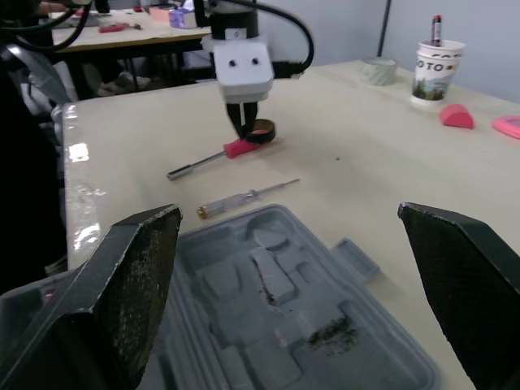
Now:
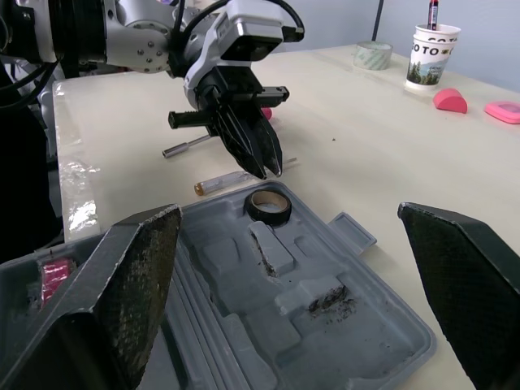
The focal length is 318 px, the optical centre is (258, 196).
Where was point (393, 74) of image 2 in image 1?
[398, 89]
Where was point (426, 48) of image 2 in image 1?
[430, 64]
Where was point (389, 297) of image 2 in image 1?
[392, 328]
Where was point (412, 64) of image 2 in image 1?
[416, 80]
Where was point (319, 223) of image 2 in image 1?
[321, 248]
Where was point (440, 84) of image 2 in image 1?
[446, 99]
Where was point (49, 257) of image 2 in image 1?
[52, 285]
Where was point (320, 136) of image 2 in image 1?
[324, 156]
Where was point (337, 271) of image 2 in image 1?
[339, 300]
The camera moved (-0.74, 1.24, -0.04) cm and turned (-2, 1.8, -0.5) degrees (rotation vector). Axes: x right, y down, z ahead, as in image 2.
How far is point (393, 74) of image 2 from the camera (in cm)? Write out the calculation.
Match in image 1: (398, 89)
Lens distortion: small
Without the rotation = (398, 89) rotated by (2, -1.8, 0.5) degrees = (389, 79)
Parallax in y = 79 - 74 = 5 px, too small to triangulate
Estimated depth ≈ 66.2 cm
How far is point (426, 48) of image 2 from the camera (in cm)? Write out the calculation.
Match in image 1: (430, 64)
Lens distortion: small
Without the rotation = (430, 64) rotated by (2, -1.8, 0.5) degrees = (421, 55)
Parallax in y = 55 - 48 = 7 px, too small to triangulate
Estimated depth ≈ 52.6 cm
